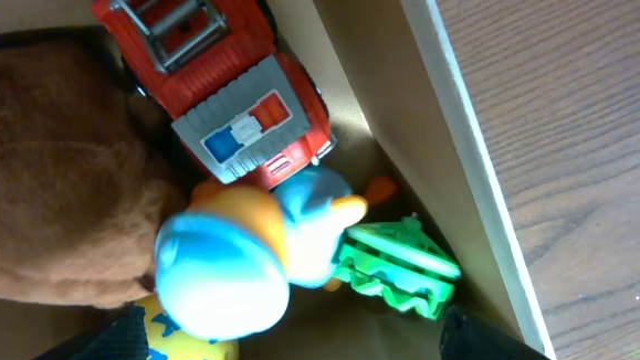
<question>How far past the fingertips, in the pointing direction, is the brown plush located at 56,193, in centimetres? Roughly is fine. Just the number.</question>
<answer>3</answer>
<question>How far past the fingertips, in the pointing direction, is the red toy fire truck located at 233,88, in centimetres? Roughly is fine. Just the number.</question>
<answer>4</answer>
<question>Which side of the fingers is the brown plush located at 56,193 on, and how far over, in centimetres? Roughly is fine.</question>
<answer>left 7</answer>
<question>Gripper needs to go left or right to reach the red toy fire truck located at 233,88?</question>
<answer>left</answer>
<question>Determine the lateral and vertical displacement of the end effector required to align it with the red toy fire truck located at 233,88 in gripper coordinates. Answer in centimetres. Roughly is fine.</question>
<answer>left 2 and up 5</answer>
